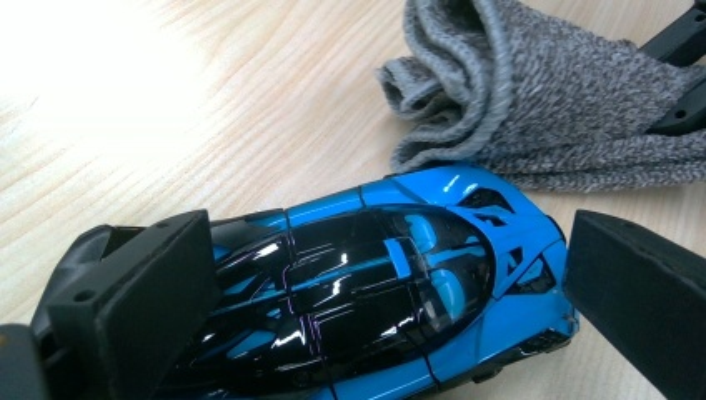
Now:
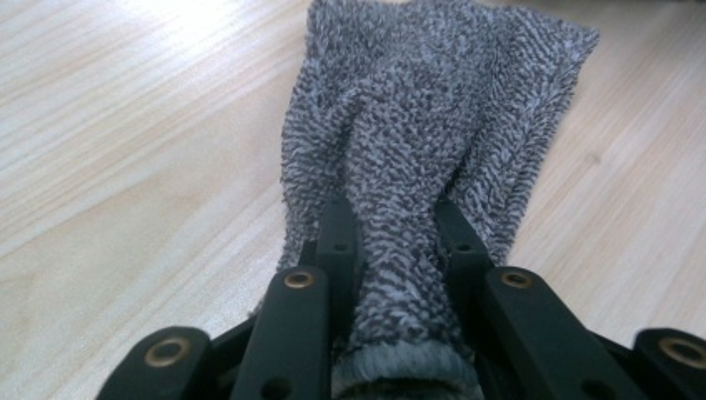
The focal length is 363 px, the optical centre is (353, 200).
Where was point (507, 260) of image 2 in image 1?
out of view
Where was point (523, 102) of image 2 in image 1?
out of view
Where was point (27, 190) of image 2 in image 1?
out of view
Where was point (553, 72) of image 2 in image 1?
out of view
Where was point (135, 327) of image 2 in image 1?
out of view
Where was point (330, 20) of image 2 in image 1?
out of view
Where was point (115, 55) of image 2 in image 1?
out of view
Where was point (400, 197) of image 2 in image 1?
out of view
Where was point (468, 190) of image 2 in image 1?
out of view
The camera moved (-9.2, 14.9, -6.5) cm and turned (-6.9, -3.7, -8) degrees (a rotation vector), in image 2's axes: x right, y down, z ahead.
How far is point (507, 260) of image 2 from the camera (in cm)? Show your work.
In image 1: out of view, so can't triangulate
Estimated depth ≈ 10.5 cm
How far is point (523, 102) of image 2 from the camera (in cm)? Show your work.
In image 1: out of view, so can't triangulate
Estimated depth ≈ 13.4 cm
